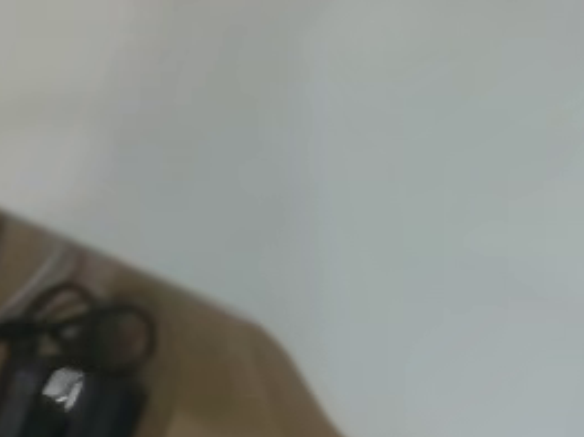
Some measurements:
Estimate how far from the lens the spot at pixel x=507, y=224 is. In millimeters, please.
The camera is 423 millimeters from the spot at pixel x=507, y=224.
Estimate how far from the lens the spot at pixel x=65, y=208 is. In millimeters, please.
The camera is 460 millimeters from the spot at pixel x=65, y=208.
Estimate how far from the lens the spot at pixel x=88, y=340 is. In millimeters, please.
The camera is 1503 millimeters from the spot at pixel x=88, y=340.
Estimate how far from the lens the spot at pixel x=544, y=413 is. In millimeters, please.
The camera is 404 millimeters from the spot at pixel x=544, y=413.
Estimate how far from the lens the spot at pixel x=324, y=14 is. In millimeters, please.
The camera is 458 millimeters from the spot at pixel x=324, y=14.
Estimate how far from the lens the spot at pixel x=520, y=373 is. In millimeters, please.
The camera is 409 millimeters from the spot at pixel x=520, y=373.
